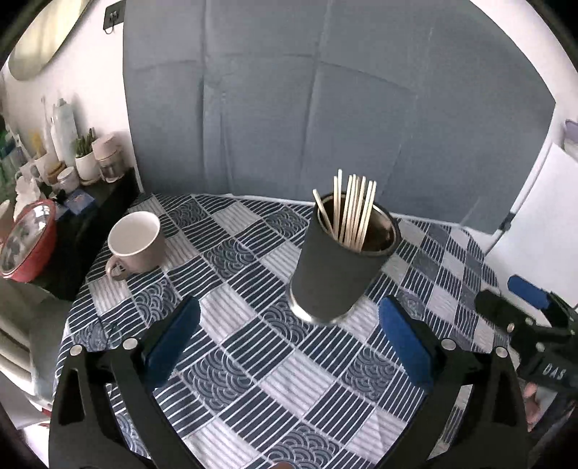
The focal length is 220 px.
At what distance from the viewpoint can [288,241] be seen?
0.428 metres

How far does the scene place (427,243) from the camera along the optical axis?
488 mm

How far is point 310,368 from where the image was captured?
0.264m

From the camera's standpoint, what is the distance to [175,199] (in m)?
0.462

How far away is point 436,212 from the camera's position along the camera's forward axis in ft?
1.733

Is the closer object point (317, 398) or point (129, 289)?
point (317, 398)

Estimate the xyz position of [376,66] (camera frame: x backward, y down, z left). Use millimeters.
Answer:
(-285, -297, -156)

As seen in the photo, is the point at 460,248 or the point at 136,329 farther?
the point at 460,248

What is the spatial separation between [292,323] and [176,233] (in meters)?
0.275

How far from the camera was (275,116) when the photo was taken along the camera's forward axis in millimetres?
365

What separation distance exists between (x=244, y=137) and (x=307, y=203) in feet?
0.687

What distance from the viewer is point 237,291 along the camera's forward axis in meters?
0.335

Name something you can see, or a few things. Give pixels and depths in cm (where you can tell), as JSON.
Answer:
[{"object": "checked tablecloth", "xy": [252, 360], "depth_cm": 26.2}, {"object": "dark side shelf", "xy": [86, 224]}, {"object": "white mug", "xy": [135, 241], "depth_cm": 31.9}, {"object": "red-rimmed bowl", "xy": [26, 245]}, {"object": "grey-blue padded panel", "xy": [325, 108], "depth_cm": 35.1}, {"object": "dark cylindrical holder", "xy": [341, 263], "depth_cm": 22.3}]

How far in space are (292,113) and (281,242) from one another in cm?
24.3

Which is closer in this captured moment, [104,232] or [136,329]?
[136,329]

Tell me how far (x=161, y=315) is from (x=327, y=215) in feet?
0.912

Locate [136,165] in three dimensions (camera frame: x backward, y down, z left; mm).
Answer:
(-420, -166, 360)

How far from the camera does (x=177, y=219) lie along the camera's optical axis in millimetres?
424
